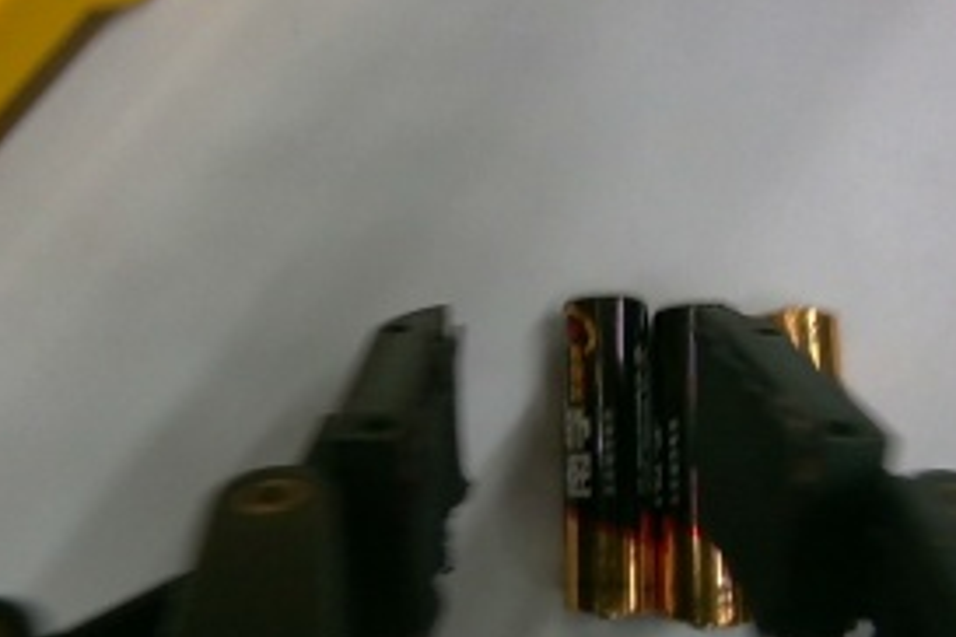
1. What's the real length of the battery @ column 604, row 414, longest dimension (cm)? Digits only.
4.9
